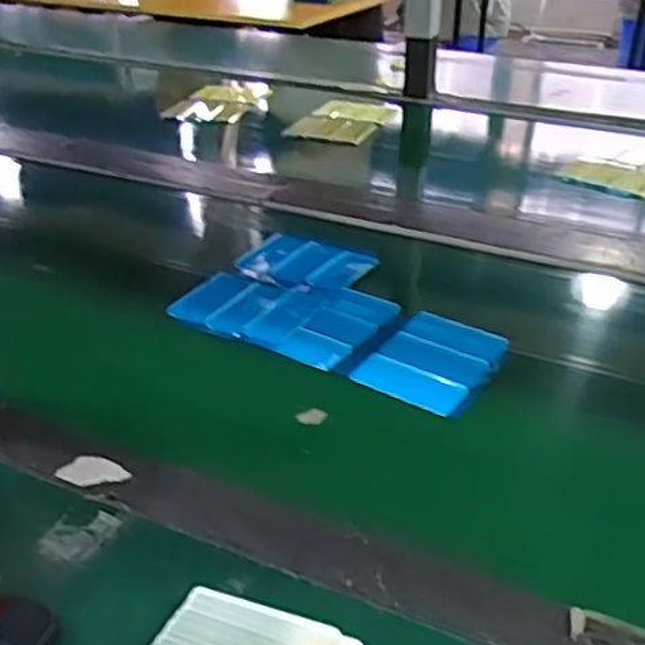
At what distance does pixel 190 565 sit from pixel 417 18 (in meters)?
1.063

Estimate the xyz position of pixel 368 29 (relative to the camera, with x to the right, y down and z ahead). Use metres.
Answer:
(0.161, -1.017, 2.697)

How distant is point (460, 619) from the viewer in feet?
1.295

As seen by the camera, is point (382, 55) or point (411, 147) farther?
point (382, 55)

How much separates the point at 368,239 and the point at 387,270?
0.239 feet

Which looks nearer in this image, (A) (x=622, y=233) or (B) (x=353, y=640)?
(B) (x=353, y=640)

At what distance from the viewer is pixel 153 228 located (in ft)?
4.945

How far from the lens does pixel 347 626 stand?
0.387 meters

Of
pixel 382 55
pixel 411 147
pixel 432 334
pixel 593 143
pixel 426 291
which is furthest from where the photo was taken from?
pixel 382 55

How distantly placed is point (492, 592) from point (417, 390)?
0.184m

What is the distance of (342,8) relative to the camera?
2395mm

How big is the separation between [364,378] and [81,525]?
23.3 centimetres

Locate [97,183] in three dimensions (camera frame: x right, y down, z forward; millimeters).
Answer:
(-399, -247, 1385)

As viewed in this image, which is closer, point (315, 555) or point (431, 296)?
point (315, 555)

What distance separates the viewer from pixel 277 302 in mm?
694

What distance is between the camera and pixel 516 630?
1.274 ft

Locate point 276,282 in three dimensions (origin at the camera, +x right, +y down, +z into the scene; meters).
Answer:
(-0.043, -0.037, 0.725)

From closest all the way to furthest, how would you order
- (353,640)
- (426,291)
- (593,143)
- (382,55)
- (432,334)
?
(353,640), (432,334), (426,291), (593,143), (382,55)

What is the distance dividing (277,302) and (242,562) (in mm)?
308

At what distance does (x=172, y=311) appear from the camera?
26.51 inches

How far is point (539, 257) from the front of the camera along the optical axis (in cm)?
147.2

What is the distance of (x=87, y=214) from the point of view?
1.408 metres

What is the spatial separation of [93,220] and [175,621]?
1156 millimetres
